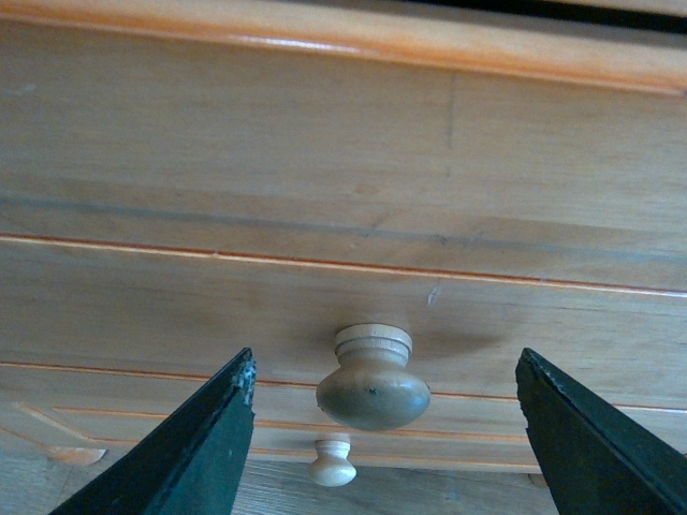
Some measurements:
**Question:** In this wrist-cam shot, is the round pale knob at (330,471) on the left or the right side of the fingers?
**Answer:** left

**Question:** What's the remaining forward stroke to the round pale knob at (330,471) (mm)? Number only.
**Answer:** 56

